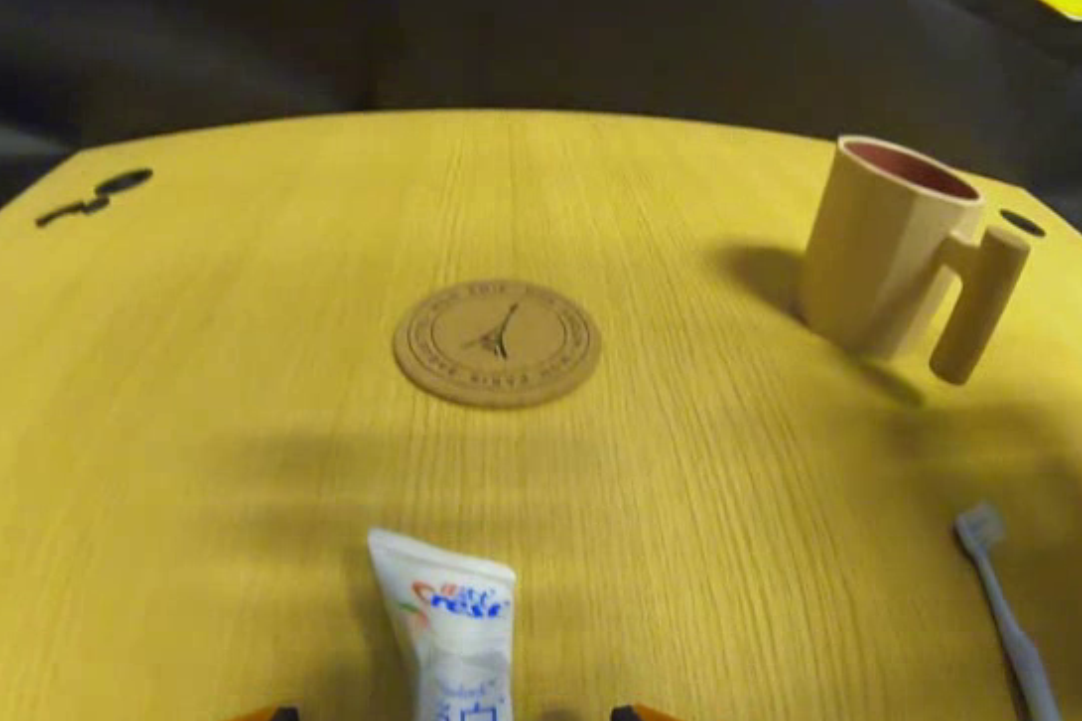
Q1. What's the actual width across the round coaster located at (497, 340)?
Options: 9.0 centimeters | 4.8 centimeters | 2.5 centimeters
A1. 9.0 centimeters

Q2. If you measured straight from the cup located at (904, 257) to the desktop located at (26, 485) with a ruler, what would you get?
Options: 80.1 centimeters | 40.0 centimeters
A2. 40.0 centimeters

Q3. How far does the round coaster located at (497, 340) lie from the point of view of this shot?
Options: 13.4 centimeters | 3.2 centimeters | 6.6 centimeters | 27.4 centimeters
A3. 27.4 centimeters

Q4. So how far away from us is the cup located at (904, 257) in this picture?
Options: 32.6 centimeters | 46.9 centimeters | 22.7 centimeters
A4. 22.7 centimeters

